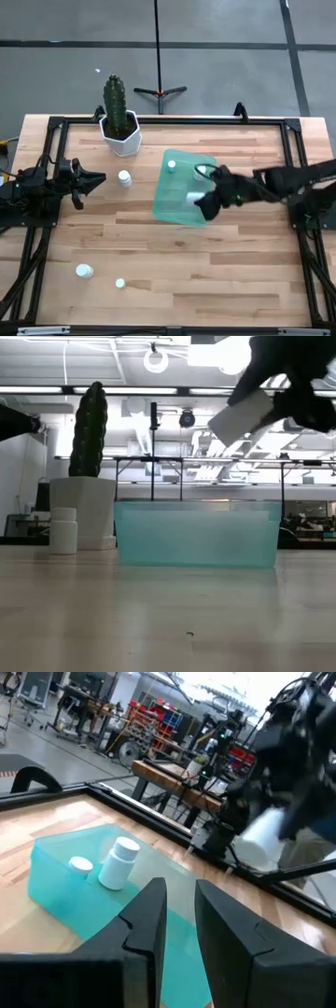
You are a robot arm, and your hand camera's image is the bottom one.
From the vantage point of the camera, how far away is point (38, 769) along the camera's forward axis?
628 millimetres

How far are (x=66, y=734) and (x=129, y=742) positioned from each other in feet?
3.715

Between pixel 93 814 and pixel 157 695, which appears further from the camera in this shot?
pixel 157 695

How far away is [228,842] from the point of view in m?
0.745

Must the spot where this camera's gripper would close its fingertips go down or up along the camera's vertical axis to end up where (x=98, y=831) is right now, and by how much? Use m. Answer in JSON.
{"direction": "up", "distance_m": 0.033}

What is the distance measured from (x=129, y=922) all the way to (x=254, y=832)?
30.9 cm

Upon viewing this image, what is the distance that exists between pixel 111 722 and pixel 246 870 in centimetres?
425.2

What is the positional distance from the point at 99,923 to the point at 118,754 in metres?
4.318

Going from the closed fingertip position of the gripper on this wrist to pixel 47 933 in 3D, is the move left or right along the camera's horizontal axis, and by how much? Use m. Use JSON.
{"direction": "left", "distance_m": 0.132}

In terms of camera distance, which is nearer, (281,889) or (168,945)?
(168,945)

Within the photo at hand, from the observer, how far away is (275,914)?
25.48 inches

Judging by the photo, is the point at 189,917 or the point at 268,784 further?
the point at 189,917

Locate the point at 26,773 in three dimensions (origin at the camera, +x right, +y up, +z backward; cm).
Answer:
(-30.0, 14.1, -62.6)

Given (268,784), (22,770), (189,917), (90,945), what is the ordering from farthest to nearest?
(22,770) → (189,917) → (268,784) → (90,945)

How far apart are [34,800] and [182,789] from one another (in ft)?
3.581

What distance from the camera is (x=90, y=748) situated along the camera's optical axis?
466.1 centimetres

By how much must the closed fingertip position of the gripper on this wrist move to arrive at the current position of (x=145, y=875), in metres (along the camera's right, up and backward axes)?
(-0.044, -0.039, -0.389)

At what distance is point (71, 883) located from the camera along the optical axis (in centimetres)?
31.8

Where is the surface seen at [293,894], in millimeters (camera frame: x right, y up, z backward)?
(317, -139, -776)

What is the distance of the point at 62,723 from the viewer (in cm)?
456.8

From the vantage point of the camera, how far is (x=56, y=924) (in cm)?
32.9

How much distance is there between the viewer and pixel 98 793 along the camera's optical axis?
0.795 metres

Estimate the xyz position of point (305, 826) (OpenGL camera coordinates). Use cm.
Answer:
(16.6, 1.6, -37.2)

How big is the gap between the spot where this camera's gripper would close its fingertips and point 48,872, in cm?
25.9

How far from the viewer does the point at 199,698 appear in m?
4.155

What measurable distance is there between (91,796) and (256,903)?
48.7 cm

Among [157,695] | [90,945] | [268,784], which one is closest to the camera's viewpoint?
[90,945]
